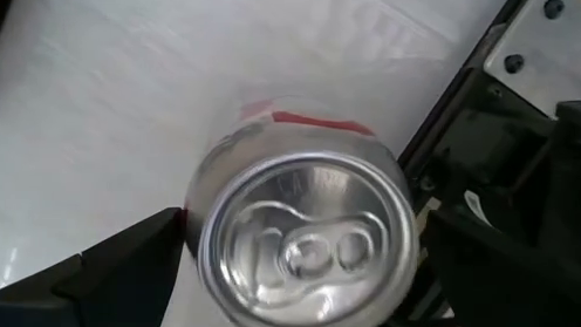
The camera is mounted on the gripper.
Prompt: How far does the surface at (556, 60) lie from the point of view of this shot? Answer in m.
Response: 0.196

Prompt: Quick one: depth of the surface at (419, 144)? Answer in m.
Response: 0.216

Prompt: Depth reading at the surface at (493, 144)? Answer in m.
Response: 0.159

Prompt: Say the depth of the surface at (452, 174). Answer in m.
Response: 0.182

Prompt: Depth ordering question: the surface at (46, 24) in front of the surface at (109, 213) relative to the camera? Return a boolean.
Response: True

